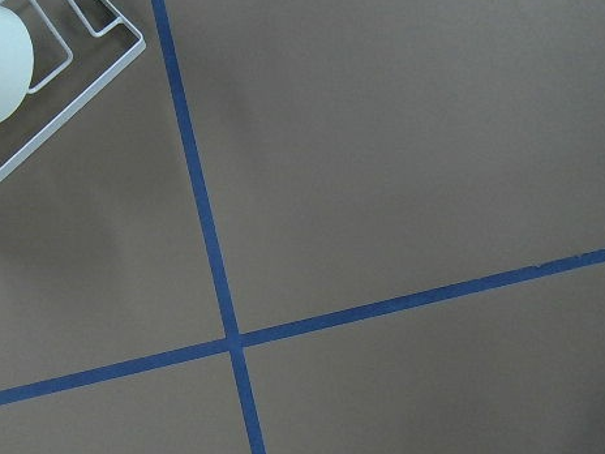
How far back from the lens is the cup rack @ (50,73) in m? Use a full sentence. Answer: Measured from the camera, the cup rack @ (50,73) is 0.454 metres away.
I want to know how far the spot at pixel (468,392) is from the camera. Report lengths in m. Use a full sentence. Answer: Seen from the camera, the spot at pixel (468,392) lies at a depth of 0.442 metres.
Tell me how far into the scene the spot at pixel (381,419) sits, measured from the camera. Report lengths in m. Use a full sentence. Answer: The distance between the lens and the spot at pixel (381,419) is 0.434 metres.
Can you tell if the spot at pixel (406,363) is more than 0.2 metres away from the camera? True or false? Answer: True
Tell me how far into the scene the spot at pixel (39,317) sits, measured from the camera. Report lengths in m. Use a full sentence. Answer: Seen from the camera, the spot at pixel (39,317) lies at a depth of 0.429 metres.
Calculate the distance from the cup rack @ (50,73) to the spot at pixel (164,245). Report lengths in m. Reply in plain English. Answer: Straight-line distance, the cup rack @ (50,73) to the spot at pixel (164,245): 0.156 metres.
Compute the depth of the spot at pixel (8,185) in camera coordinates. Report lengths in m. Use a full sentence. Answer: In this image, the depth of the spot at pixel (8,185) is roughly 0.444 metres.
